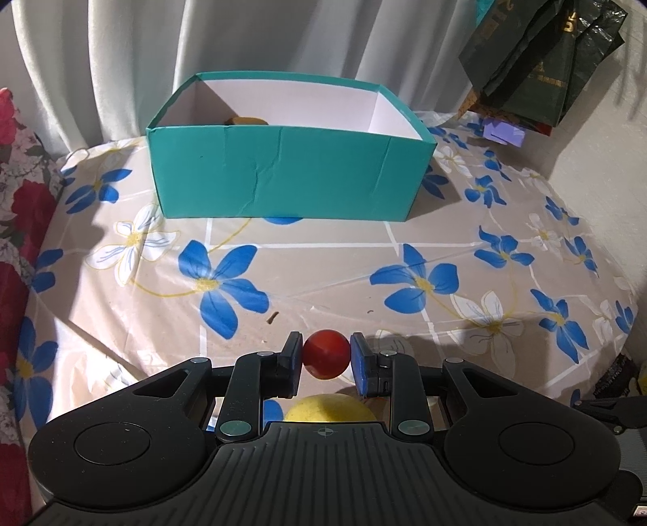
1. how far is the small red tomato near (325, 353) from the surface at (184, 429) in real life
A. 4.1 centimeters
B. 8.5 centimeters
C. 17.6 centimeters
D. 36.4 centimeters
B.
2. Of the surface at (449, 232) and the flowered tabletop near (364, 263), which is a longer way from the camera?
A. the flowered tabletop near (364, 263)
B. the surface at (449, 232)
B.
3. What's the distance from my viewpoint to the small red tomato near (325, 353)?
A. 29.3 centimeters
B. 13.5 centimeters
C. 137.4 centimeters
D. 63.4 centimeters
B.
4. Could you tell me how far apart the surface at (215, 102) and the surface at (209, 180) really are?
A. 66.6 centimeters
B. 37.0 centimeters
C. 20.6 centimeters
C.
5. Depth ordering question: the surface at (215, 102) in front of the surface at (573, 342) relative to the camera?
A. No
B. Yes
A.
6. Estimate how far from the lens the surface at (181, 32) is.
A. 30.1 centimeters
B. 128.9 centimeters
C. 62.2 centimeters
A.
7. Please compare the surface at (548, 101) and the surface at (184, 429) and say which is nearer to the camera.
A. the surface at (548, 101)
B. the surface at (184, 429)
B.
